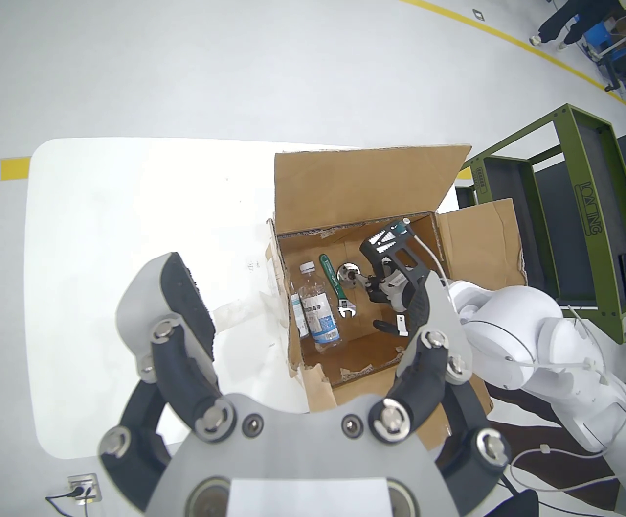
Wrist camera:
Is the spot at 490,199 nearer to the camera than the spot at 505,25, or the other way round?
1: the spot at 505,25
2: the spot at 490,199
2
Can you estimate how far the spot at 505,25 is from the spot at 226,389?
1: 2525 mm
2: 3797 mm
2
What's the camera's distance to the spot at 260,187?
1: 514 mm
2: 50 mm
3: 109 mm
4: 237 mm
1
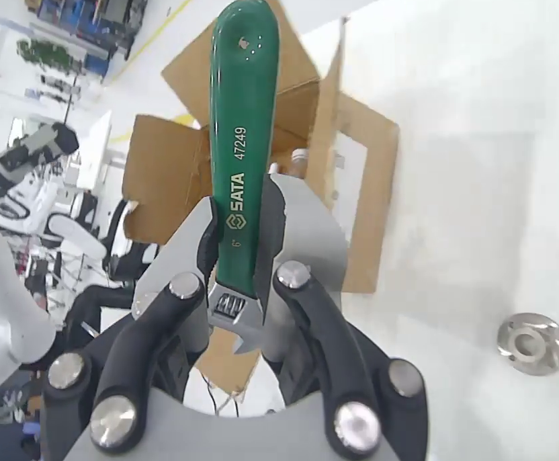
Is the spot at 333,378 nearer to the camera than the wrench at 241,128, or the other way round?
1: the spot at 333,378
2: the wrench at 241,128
1
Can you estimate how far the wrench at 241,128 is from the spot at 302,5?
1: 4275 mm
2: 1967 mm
2
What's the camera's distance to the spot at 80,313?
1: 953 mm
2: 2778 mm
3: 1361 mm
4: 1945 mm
4
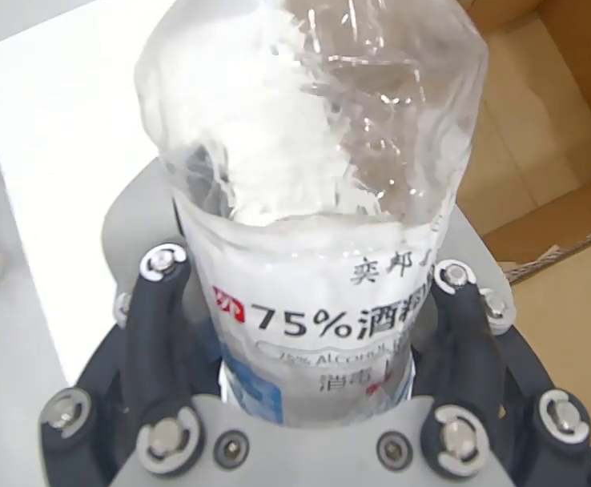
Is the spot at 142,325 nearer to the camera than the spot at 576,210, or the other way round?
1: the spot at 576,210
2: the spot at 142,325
2
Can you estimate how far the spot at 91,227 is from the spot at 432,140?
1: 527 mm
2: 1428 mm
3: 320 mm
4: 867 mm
1
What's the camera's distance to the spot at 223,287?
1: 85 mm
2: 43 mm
1
